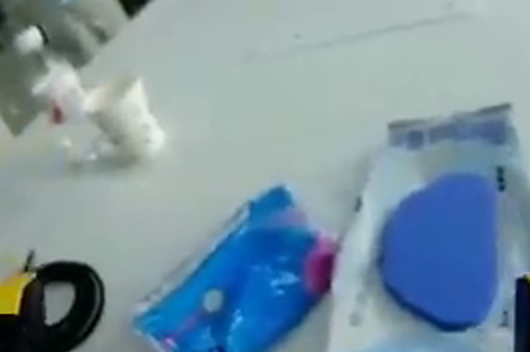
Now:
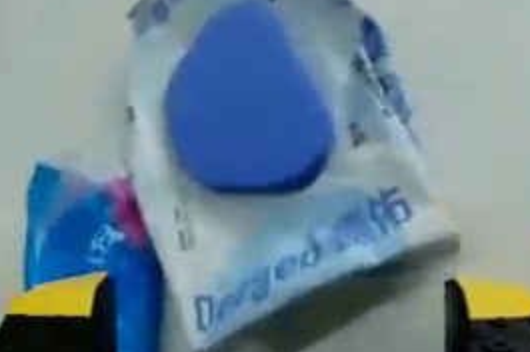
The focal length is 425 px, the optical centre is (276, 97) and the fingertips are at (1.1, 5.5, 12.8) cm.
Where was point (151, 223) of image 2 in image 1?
[336, 289]
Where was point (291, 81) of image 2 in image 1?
[482, 258]
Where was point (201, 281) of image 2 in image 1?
[351, 349]
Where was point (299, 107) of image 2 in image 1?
[478, 279]
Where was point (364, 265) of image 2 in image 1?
out of view
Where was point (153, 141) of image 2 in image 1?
[367, 235]
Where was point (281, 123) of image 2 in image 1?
[460, 282]
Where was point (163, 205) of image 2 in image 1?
[352, 284]
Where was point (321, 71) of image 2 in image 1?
[504, 265]
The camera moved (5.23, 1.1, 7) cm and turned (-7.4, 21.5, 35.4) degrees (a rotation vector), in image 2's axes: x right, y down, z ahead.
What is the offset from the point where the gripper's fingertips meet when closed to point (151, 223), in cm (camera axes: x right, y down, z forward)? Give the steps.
Same point in image 1: (336, 289)
Lens distortion: too large to triangulate
Depth: about 17.1 cm
Right of the camera: about -5.4 cm
Down from the camera: about 5.4 cm
From the fingertips = (right, down, depth) - fingertips = (-5.4, 5.4, 17.1) - (1.1, 5.5, 12.8) = (-6.5, -0.1, 4.3) cm
Between the fingers? no
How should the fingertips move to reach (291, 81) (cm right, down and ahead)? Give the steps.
Same point in image 1: (482, 258)
Lens distortion: too large to triangulate
Depth: about 17.6 cm
Right of the camera = (x - centre x) * depth / focal length = (291 - 276) * 17.6 / 425 = 0.6 cm
Down from the camera = (y - centre y) * depth / focal length = (81 - 97) * 17.6 / 425 = -0.7 cm
From the fingertips = (right, down, depth) - fingertips = (0.6, -0.7, 17.6) - (1.1, 5.5, 12.8) = (-0.5, -6.2, 4.8) cm
Between the fingers? no
